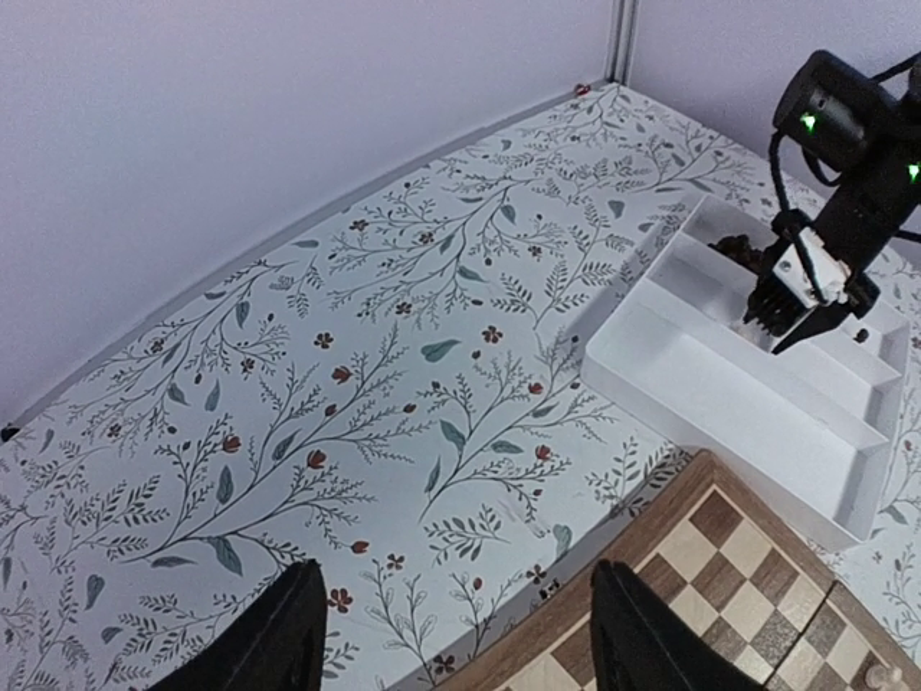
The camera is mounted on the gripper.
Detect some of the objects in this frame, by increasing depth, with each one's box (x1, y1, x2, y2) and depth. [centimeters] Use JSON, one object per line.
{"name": "wooden chessboard", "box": [443, 453, 921, 691], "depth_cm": 26.1}
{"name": "white divided tray", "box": [583, 196, 909, 550], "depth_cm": 33.2}

